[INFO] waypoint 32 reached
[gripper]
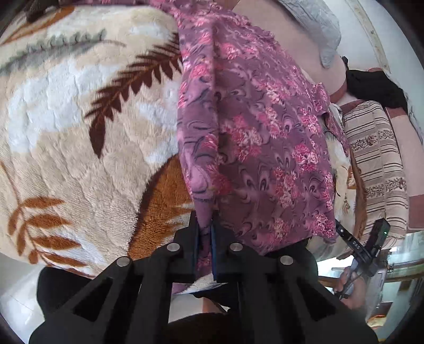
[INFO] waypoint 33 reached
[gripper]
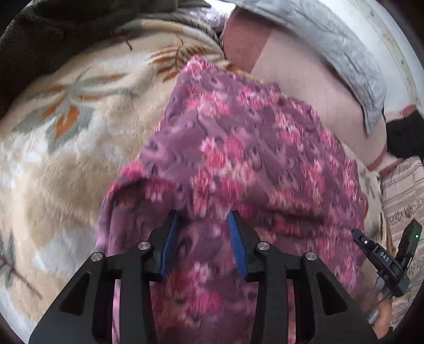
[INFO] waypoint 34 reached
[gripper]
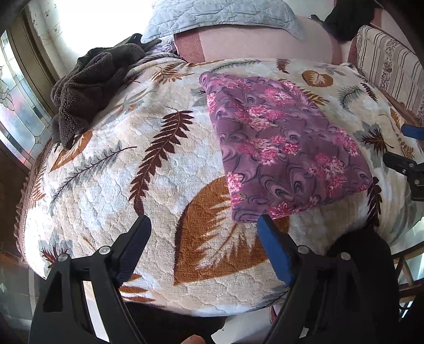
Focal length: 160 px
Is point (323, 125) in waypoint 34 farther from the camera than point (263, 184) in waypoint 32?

Yes.

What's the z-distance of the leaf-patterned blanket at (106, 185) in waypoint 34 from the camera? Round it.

9 in.

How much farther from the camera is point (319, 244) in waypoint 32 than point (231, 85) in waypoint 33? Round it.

2 in.

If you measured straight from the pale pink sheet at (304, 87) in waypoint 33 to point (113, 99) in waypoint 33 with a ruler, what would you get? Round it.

16 in.

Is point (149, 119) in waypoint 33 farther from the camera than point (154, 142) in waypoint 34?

No.

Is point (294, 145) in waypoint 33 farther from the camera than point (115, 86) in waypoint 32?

Yes.

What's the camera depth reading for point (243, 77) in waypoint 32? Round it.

8 in.

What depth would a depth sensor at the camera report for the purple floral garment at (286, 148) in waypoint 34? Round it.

7 in.

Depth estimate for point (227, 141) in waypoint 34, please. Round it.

8 in.

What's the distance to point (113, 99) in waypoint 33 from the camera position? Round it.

5 in.

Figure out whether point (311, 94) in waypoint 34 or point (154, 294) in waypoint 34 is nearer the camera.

Point (154, 294) in waypoint 34.

